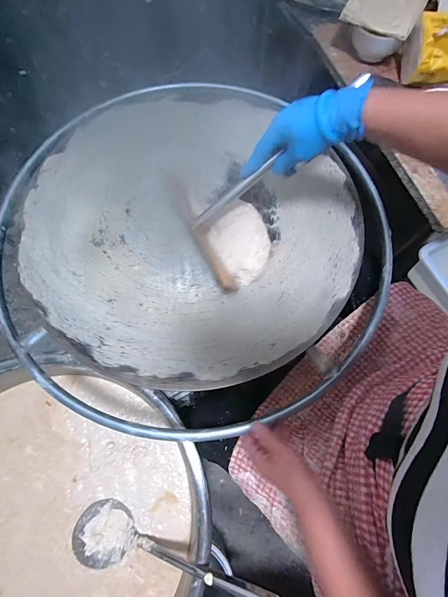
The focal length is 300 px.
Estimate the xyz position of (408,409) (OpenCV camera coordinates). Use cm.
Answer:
(22.1, 13.2, 35.3)

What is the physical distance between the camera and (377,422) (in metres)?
0.39

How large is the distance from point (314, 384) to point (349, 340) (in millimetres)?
110

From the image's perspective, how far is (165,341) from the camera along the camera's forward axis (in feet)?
1.48

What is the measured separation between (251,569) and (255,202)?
0.93 metres

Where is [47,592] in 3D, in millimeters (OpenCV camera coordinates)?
(-311, 520, 523)

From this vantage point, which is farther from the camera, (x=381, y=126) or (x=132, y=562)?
(x=132, y=562)

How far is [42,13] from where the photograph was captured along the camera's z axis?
2.255 ft

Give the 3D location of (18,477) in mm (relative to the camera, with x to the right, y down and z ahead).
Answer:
(-398, 348, 581)

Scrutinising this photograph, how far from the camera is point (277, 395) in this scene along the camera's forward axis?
1.767ft

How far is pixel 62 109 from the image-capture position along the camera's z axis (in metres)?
0.91

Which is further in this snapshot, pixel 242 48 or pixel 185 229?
pixel 242 48

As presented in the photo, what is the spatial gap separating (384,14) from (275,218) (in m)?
0.50

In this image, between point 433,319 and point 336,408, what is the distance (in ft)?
0.76

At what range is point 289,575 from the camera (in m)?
0.79

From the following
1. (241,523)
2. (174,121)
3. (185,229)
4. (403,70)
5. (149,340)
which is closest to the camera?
(149,340)

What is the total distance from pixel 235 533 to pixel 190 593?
0.40m

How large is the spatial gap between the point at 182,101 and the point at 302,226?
350mm

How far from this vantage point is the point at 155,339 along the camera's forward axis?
1.481 feet

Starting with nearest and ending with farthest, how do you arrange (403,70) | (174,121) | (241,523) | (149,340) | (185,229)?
(149,340) < (185,229) < (174,121) < (403,70) < (241,523)

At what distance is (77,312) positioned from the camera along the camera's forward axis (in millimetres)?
465

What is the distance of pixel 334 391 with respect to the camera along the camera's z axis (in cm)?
56.3
